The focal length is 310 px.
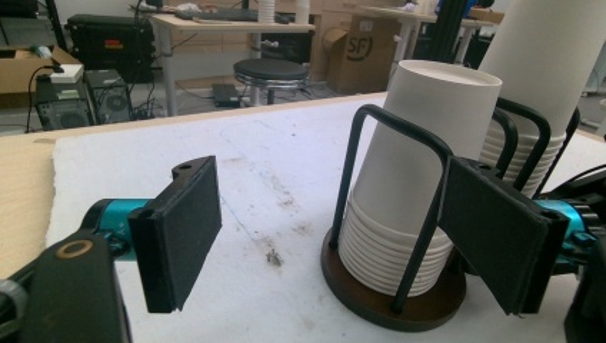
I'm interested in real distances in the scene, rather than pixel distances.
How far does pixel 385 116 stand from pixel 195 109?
222.0cm

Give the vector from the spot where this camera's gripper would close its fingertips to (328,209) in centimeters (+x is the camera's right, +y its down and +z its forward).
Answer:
(1.4, 3.6, 19.2)

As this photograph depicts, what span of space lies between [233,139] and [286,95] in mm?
2319

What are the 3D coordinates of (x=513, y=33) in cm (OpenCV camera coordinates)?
(13.6, -8.9, 19.8)

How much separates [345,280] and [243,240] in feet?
0.295

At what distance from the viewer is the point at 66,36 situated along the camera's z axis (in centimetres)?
232.4

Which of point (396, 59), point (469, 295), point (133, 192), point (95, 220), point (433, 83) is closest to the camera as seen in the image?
point (95, 220)

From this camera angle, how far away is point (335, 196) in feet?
1.062

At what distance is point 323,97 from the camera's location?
2702 millimetres

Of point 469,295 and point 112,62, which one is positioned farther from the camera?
point 112,62

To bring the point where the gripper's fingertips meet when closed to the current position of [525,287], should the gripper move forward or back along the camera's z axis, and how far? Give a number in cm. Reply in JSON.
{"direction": "back", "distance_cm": 4.5}

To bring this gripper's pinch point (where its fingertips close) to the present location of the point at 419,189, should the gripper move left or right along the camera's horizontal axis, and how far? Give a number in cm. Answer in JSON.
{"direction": "right", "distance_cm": 5.7}

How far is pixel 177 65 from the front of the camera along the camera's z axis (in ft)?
5.875

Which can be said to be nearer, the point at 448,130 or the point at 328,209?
the point at 448,130

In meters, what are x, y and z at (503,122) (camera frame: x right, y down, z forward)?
(0.120, -0.029, 0.184)

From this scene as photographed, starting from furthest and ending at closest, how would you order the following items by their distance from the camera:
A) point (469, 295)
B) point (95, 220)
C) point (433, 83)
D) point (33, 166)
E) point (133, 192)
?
point (33, 166) > point (133, 192) > point (469, 295) > point (433, 83) > point (95, 220)

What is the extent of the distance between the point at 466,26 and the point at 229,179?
2684 millimetres

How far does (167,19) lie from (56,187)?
1.307 m

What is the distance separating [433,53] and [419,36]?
139.5 cm

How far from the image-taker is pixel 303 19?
172.4 centimetres

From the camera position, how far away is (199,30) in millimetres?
1325

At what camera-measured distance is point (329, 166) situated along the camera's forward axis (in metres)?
0.377

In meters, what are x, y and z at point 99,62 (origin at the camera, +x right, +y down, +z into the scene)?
(-1.584, -0.846, 2.388)

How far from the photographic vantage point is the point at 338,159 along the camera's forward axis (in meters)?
0.393

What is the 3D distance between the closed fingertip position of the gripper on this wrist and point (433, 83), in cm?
8.3

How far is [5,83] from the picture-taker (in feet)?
5.375
